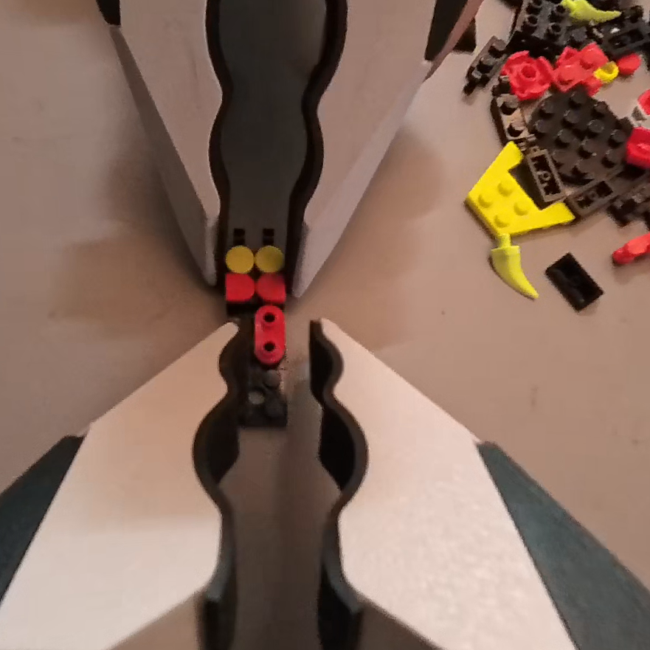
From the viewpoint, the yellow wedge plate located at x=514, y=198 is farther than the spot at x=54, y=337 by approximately 3.5 cm.
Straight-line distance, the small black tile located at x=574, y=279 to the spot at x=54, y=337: 15.0 cm.
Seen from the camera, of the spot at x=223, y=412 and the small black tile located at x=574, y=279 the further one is the small black tile located at x=574, y=279.
